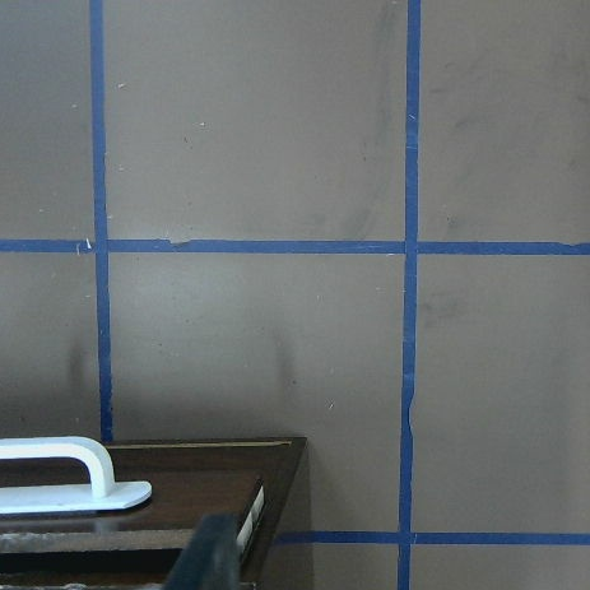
- the white handle axial distance ahead of gripper: 19 centimeters
- left or right from the fingertips to the white handle: Left
